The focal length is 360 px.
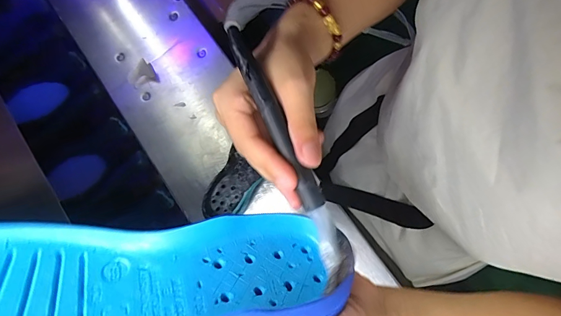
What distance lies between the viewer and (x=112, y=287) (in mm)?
206

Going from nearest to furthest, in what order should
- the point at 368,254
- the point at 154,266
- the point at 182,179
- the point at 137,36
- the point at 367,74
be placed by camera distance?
the point at 154,266 → the point at 367,74 → the point at 368,254 → the point at 182,179 → the point at 137,36

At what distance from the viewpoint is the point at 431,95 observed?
0.255 meters

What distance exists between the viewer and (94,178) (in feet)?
2.493

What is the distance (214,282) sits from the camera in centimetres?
21.8

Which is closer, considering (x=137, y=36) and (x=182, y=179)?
(x=182, y=179)

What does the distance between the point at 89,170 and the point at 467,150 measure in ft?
2.424

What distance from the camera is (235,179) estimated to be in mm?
656

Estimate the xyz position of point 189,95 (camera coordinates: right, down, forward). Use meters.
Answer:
(-0.181, -0.125, 0.727)

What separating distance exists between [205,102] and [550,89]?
2.036ft

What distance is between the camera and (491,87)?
0.207m

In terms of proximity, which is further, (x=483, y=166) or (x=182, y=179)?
(x=182, y=179)

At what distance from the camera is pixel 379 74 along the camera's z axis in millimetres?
500

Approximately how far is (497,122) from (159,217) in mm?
665

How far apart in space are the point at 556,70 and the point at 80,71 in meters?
0.929

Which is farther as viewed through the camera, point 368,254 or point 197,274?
point 368,254

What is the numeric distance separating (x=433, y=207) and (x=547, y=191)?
146mm

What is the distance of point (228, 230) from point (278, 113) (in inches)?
3.30

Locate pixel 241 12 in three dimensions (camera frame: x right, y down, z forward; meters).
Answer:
(-0.100, -0.377, 0.945)

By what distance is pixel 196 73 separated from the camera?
0.737m

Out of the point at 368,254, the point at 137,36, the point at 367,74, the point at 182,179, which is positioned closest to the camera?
the point at 367,74

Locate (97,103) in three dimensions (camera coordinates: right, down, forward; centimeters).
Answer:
(-40.6, -12.0, 81.9)

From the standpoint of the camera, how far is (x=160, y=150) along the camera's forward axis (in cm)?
71.8
